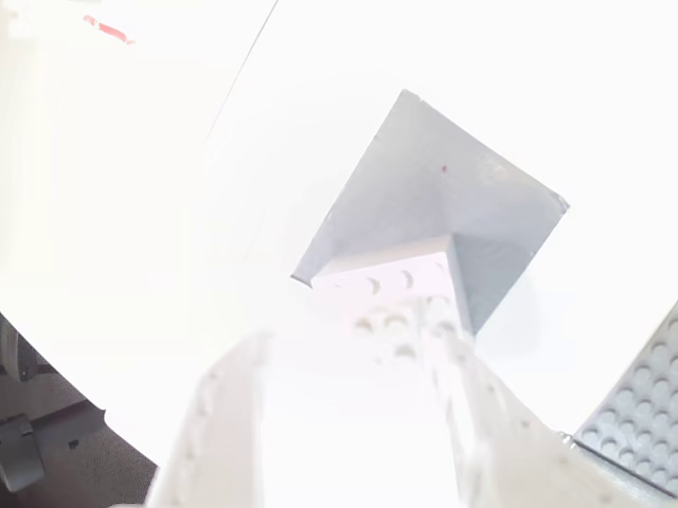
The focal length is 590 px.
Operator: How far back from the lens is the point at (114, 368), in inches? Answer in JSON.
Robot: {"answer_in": 7}
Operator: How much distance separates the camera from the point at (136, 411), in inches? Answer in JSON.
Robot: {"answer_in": 7}
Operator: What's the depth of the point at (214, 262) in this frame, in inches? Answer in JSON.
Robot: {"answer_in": 6}
